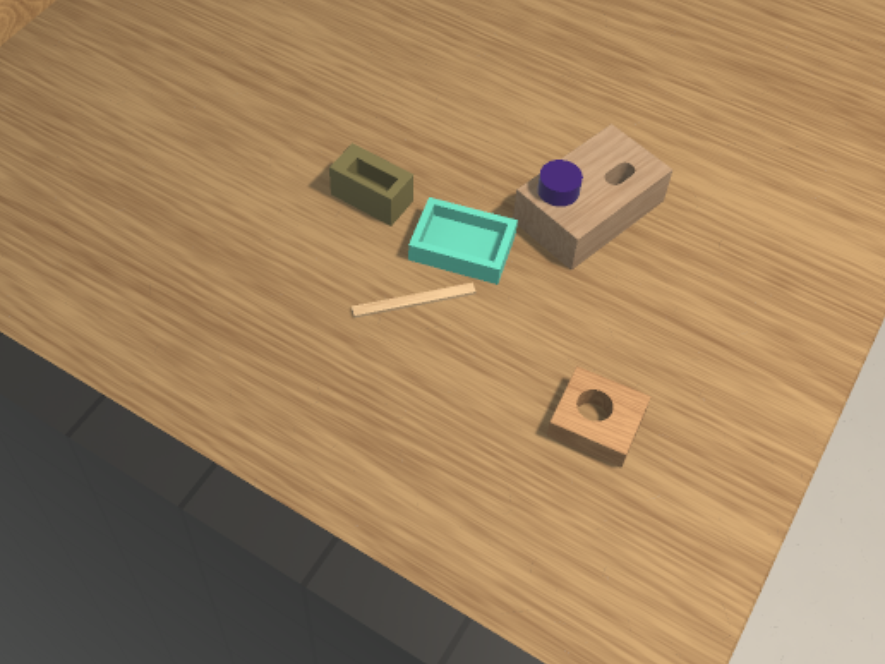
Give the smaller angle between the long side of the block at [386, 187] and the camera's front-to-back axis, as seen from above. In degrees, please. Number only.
60
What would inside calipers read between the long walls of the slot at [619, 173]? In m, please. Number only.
0.016
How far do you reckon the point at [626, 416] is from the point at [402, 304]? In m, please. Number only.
0.203
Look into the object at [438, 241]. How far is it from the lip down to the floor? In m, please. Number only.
0.015
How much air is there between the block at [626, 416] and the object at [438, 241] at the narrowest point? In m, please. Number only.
0.107
